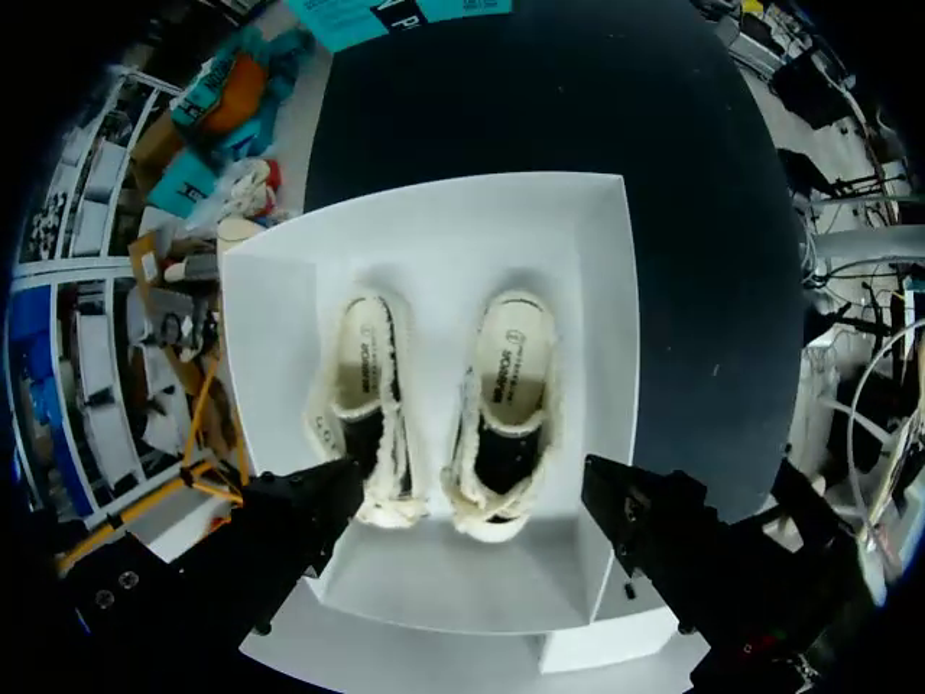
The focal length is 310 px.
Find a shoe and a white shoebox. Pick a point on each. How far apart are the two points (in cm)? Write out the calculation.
Shoe: at (506, 447), depth ≈ 24.1 cm
White shoebox: at (444, 245), depth ≈ 28.7 cm
Offset across the image ≈ 19.3 cm
Depth offset = 28.7 - 24.1 = 4.6 cm
Straight-line distance = √(offset across the image² + depth offset²) = √(19.3² + 4.6²) = 19.8 cm
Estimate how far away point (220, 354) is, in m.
1.158
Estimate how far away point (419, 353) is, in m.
0.312
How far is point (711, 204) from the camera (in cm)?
24.5
